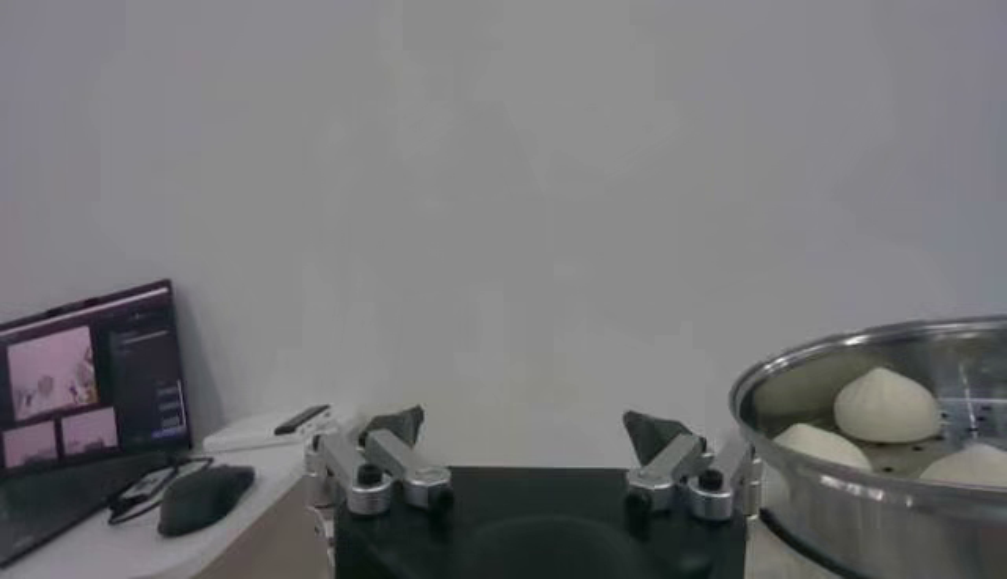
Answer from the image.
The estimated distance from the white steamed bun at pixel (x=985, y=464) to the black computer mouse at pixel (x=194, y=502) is 60.0 centimetres.
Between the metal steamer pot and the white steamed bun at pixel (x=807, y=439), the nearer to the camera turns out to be the metal steamer pot.
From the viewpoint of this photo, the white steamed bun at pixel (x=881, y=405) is 42.1 centimetres away.
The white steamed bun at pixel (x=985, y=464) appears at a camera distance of 29.6 centimetres.
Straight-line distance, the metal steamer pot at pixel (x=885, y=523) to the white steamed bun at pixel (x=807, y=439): 10.4 centimetres.
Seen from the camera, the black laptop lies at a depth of 78.4 centimetres.
